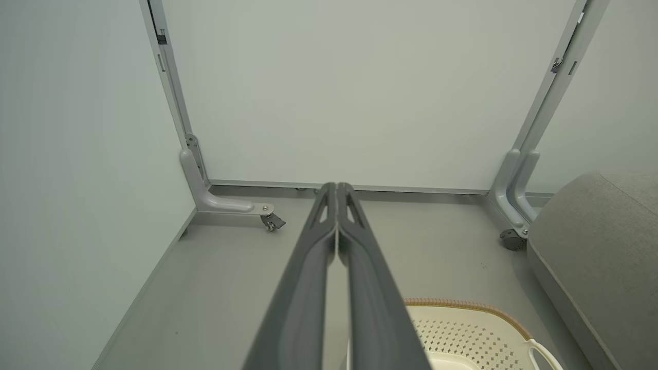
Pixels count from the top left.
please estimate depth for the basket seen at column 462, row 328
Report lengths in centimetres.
~45.1 cm
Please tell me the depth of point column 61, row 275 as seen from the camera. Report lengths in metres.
~0.320 m
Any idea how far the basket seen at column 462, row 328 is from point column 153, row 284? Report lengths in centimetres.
~67.9 cm
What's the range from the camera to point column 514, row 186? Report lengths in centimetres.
~81.1 cm
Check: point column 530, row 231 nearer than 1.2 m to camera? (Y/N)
Y
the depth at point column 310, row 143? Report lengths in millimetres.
~735 mm
